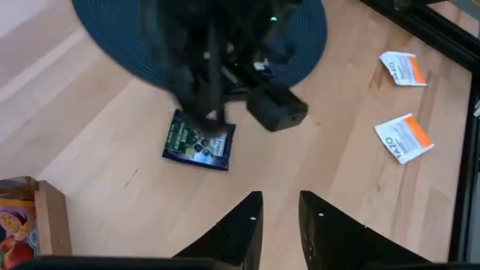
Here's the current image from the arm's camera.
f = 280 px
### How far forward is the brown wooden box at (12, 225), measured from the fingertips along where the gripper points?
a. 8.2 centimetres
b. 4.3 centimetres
a

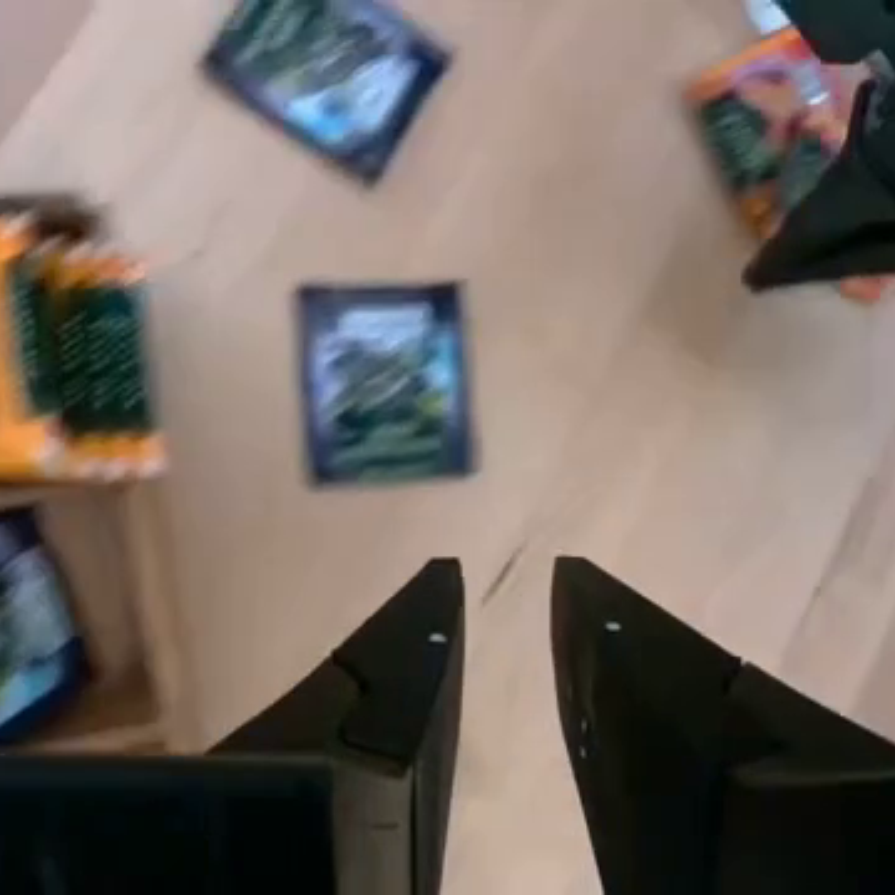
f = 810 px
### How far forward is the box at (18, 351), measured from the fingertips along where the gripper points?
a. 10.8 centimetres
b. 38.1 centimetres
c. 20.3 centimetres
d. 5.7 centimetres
a

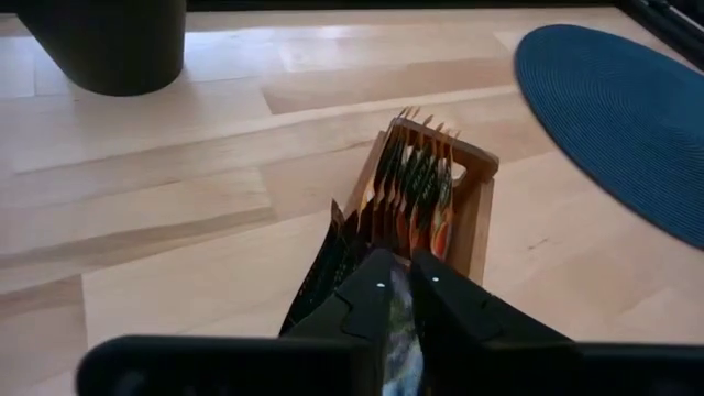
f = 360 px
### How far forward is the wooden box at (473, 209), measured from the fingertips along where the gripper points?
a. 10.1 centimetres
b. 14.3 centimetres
a

